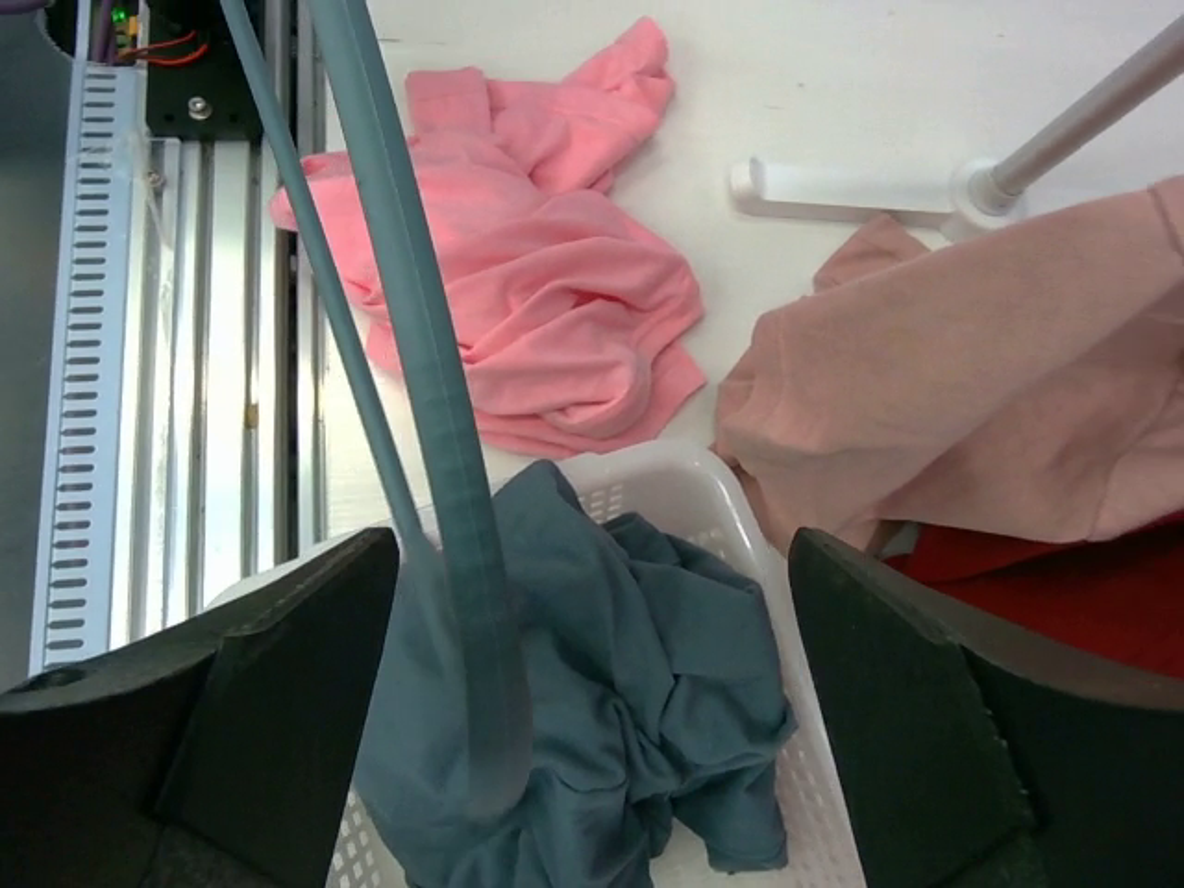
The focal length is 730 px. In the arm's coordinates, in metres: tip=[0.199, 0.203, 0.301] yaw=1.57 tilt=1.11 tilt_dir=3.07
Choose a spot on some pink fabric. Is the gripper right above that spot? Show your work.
Pink fabric: at (574, 304)
Going straight down, the gripper lands at: (543, 588)
Offset right in the image ≈ 0.020 m
Offset up in the image ≈ 0.162 m
Image right, in the arm's axes = (cos(yaw), sin(yaw)) = (cos(1.57), sin(1.57)) = (0.001, 1.000)
Image up, in the arm's axes = (-sin(yaw), cos(yaw)) = (-1.000, 0.001)
Move = offset right · image right + offset up · image up = 0.020 · (0.001, 1.000) + 0.162 · (-1.000, 0.001) = (-0.162, 0.020) m
Target = tip + move = (0.199, 0.203) + (-0.162, 0.020) = (0.037, 0.223) m
Length of the move = √((-0.162)² + 0.020²) = 0.163 m
Lined up (within 0.02 m)? 0.163 ≥ 0.02, so no
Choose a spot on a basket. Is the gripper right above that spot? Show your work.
Basket: at (672, 481)
Going straight down, the gripper lands at: (543, 588)
Offset right in the image ≈ 0.066 m
Offset up in the image ≈ 0.054 m
Image right, in the arm's axes = (cos(yaw), sin(yaw)) = (cos(1.57), sin(1.57)) = (0.001, 1.000)
Image up, in the arm's axes = (-sin(yaw), cos(yaw)) = (-1.000, 0.001)
Move = offset right · image right + offset up · image up = 0.066 · (0.001, 1.000) + 0.054 · (-1.000, 0.001) = (-0.054, 0.066) m
Target = tip + move = (0.199, 0.203) + (-0.054, 0.066) = (0.145, 0.269) m
Length of the move = √((-0.054)² + 0.066²) = 0.085 m
Lined up (within 0.02 m)? 0.085 ≥ 0.02, so no
